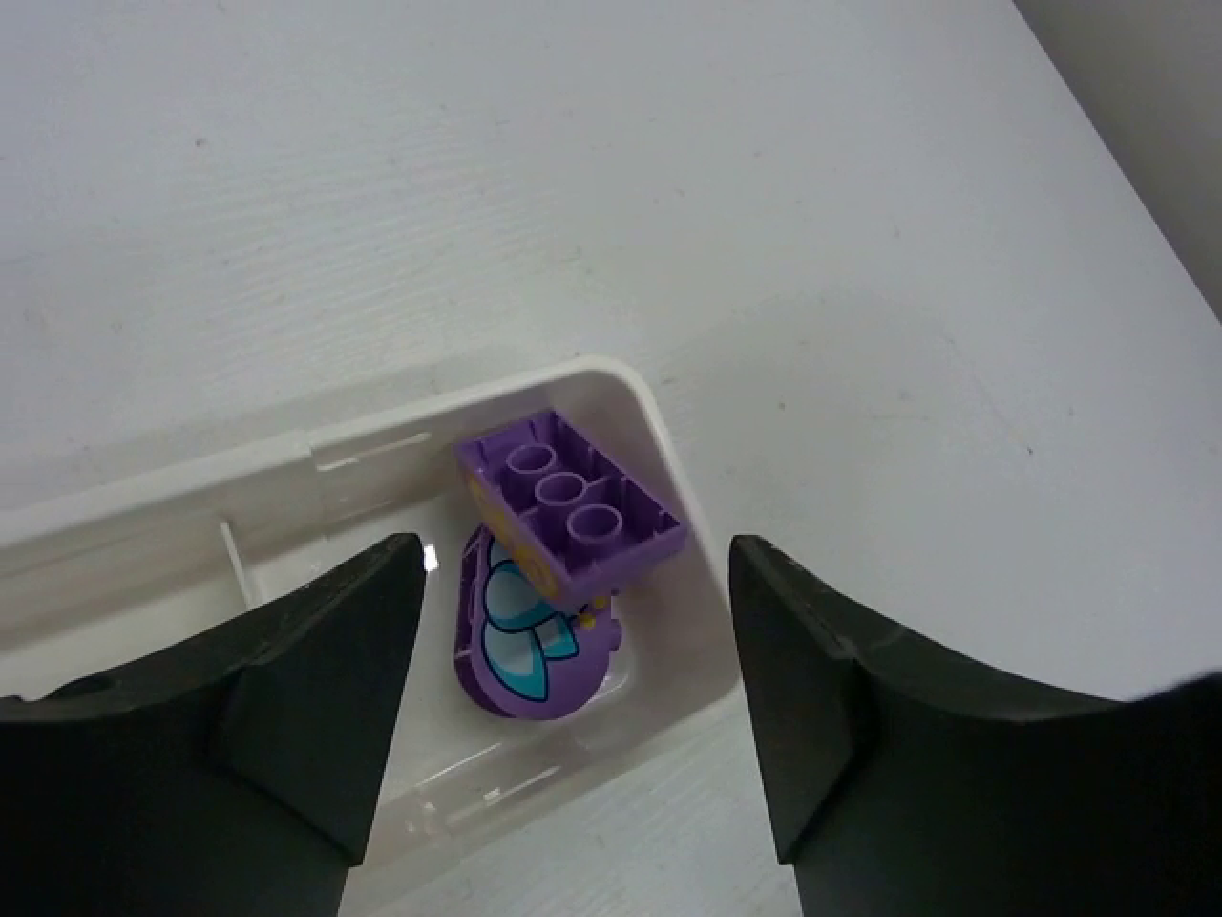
Judging from the image, how far is the white tray seen at (117, 572) from the purple brick seen at (583, 530)? Answer in a sentence. The distance separating the white tray seen at (117, 572) and the purple brick seen at (583, 530) is roughly 11.2 centimetres.
Determine whether the purple brick seen at (583, 530) is narrower than 7.5 centimetres. Yes
Please tell me how long the purple brick seen at (583, 530) is. Answer in a sentence. Judging from the image, the purple brick seen at (583, 530) is about 5.3 centimetres long.
How far does the camera sit from the white tray? Answer in a sentence. Relative to the camera, the white tray sits at a depth of 17.7 centimetres.
